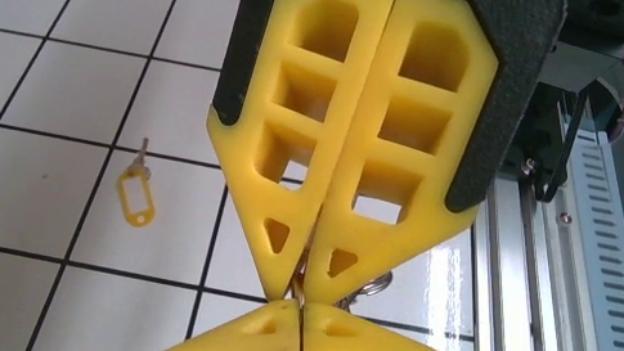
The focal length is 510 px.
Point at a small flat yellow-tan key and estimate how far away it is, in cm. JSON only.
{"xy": [137, 194], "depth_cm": 39.7}
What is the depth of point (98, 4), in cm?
50.2
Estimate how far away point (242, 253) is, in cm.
38.0
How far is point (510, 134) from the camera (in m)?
0.084
